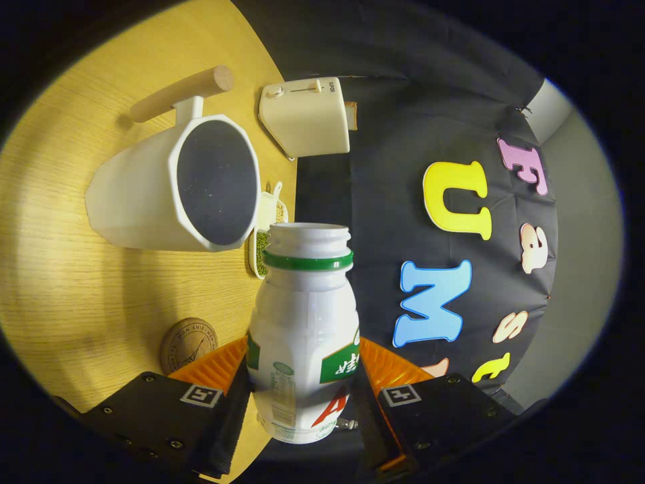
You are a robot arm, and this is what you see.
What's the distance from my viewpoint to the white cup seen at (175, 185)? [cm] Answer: The depth is 7 centimetres.
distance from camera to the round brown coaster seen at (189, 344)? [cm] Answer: 18 centimetres from the camera.
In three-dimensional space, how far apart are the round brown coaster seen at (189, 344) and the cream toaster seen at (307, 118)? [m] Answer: 0.44 metres
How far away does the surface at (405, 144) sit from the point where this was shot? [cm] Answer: Estimated at 73 centimetres.
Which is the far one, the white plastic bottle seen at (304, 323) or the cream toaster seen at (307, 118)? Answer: It's the cream toaster.
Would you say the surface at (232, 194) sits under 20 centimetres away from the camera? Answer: yes
